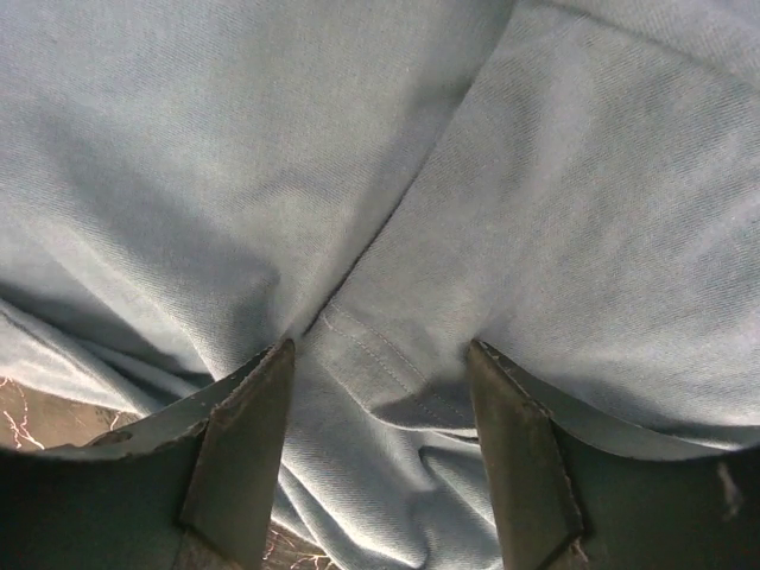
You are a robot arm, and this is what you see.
I need to know whether the cloth at [384, 183] is less than 0.1 m from the hand's fingertips.
[A] No
[B] Yes
B

